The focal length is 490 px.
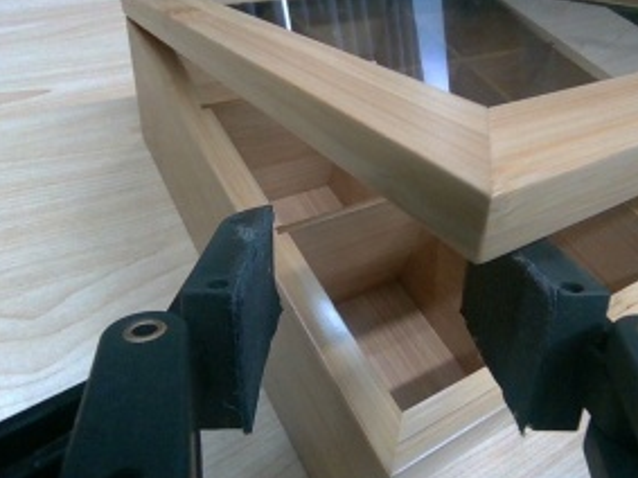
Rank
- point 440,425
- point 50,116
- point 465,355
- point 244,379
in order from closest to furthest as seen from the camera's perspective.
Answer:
point 244,379 → point 440,425 → point 465,355 → point 50,116

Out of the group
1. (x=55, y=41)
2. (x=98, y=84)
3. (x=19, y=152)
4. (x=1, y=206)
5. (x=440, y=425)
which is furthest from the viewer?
(x=55, y=41)

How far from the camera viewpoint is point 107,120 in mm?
292

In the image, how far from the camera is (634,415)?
6.0 centimetres

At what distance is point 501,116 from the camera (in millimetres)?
91

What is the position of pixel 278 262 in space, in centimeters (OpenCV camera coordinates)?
(-1.2, 0.7, 15.1)

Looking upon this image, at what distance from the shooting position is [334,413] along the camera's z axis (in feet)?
0.451

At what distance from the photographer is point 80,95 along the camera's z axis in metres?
0.303

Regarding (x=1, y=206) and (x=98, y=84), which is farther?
(x=98, y=84)

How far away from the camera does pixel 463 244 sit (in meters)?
0.077

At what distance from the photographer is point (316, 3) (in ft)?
0.800

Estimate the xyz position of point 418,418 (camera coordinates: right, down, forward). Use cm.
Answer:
(2.6, 4.7, 12.7)

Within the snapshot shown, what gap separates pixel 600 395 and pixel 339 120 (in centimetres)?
6.3

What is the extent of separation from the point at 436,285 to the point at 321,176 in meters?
0.089

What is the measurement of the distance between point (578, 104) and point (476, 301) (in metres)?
0.044

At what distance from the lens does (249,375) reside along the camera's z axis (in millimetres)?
81

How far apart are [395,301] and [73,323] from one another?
0.468 feet

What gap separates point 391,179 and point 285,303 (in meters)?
0.072

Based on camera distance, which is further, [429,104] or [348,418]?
[348,418]

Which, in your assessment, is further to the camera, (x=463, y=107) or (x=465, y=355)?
(x=465, y=355)

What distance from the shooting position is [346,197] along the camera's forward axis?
0.261m

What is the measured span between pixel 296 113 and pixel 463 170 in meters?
0.045

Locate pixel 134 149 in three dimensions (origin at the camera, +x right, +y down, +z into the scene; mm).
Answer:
(-105, -51, 279)
